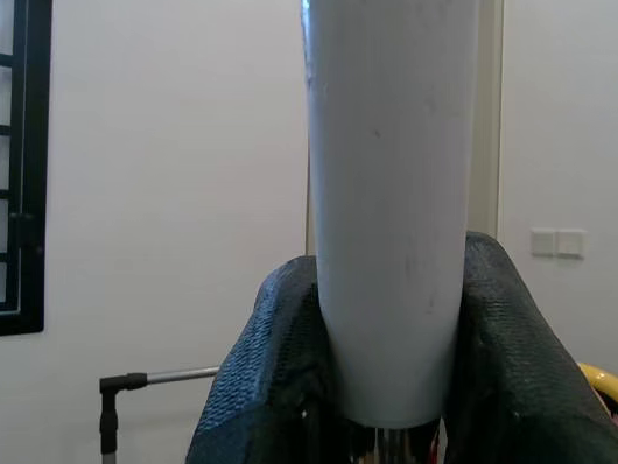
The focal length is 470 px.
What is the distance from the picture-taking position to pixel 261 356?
64 mm

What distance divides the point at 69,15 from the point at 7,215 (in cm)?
38.8

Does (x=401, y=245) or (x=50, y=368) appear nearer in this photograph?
(x=401, y=245)

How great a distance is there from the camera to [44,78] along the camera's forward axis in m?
0.874

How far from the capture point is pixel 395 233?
61mm

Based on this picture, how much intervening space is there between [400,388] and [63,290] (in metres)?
0.948

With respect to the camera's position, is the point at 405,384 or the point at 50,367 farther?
the point at 50,367

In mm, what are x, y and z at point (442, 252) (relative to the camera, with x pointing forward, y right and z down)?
(63, 18, 3)

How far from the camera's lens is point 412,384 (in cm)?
6.8

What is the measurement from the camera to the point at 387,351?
0.066 m

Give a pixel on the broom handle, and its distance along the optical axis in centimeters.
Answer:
(388, 168), 5.9 centimeters

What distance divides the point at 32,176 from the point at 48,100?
0.468ft

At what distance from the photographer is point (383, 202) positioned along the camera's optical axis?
60 millimetres

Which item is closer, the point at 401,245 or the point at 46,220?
the point at 401,245

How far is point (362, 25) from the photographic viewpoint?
5.6 centimetres

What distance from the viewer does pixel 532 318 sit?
65mm

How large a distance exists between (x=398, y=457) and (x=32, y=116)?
98.2 centimetres

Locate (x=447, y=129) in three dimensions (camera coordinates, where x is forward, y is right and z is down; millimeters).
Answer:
(59, 18, -13)
